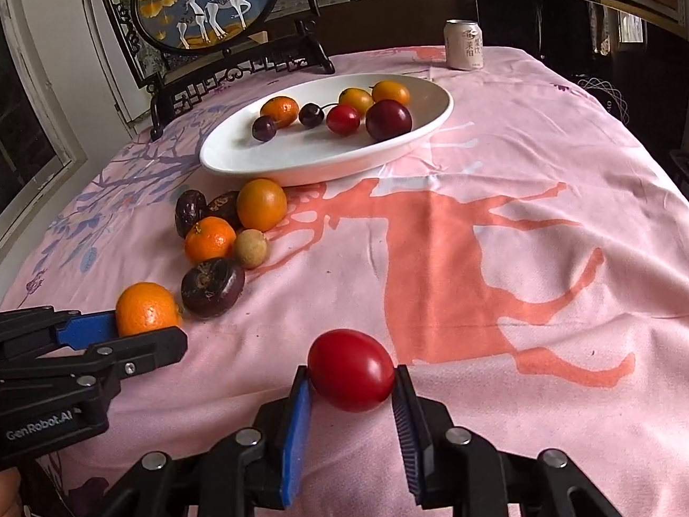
Measuring sideways from the drink can seen at (463, 37), which edge of the frame, left or right, could a ruler reach in the shortest distance?
Right.
Which way, right or left, should you tell someone standing in front of the camera and facing it to turn so the dark carved stand seen at (175, 94) is straight ahead?
Right.
To set a block down between the drink can seen at (463, 37) and the red round fruit seen at (351, 369) in the image, which side of the drink can seen at (463, 37) should it go on, left or right?
Left.
